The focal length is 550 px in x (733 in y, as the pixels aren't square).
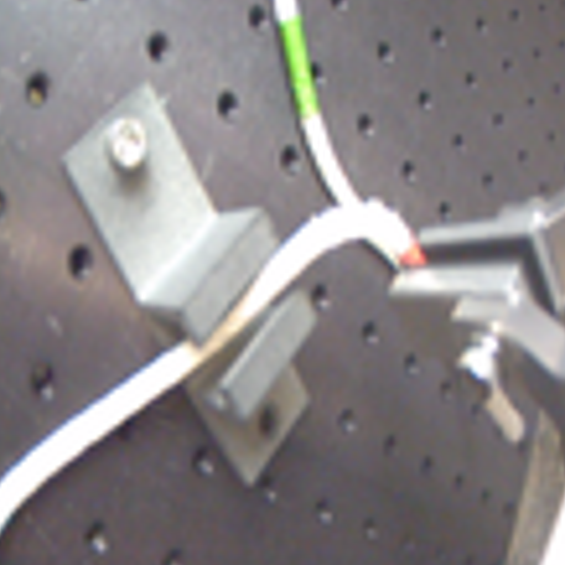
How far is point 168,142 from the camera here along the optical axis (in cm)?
14.1

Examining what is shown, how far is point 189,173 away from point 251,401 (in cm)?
5.0

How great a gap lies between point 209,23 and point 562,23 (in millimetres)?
236

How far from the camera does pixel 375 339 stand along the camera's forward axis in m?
0.190

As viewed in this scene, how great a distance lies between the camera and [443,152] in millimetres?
211

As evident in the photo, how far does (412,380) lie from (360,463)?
3.3 cm

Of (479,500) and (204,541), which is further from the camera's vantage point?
(479,500)

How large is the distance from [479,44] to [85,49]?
0.174 metres

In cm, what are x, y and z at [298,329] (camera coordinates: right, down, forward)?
(0.4, 0.9, 13.5)

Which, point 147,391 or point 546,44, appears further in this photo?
point 546,44

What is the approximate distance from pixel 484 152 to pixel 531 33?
3.00 inches

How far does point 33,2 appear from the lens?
12.2cm

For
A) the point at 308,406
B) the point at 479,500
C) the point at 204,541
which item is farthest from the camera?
the point at 479,500

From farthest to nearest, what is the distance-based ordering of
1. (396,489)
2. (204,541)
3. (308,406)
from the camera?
(396,489) > (308,406) > (204,541)

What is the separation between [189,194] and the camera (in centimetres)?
14.4

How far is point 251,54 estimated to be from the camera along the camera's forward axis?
0.521ft

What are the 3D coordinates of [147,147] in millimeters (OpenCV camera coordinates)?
(-35, -26, 137)

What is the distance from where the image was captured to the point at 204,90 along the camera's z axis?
15.0cm

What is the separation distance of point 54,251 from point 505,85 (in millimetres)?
209

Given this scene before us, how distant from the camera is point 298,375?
6.70 inches

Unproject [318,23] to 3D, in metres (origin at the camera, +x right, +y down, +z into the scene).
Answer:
(0.012, -0.065, 0.174)

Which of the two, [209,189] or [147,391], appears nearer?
[147,391]

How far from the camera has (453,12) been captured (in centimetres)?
21.6
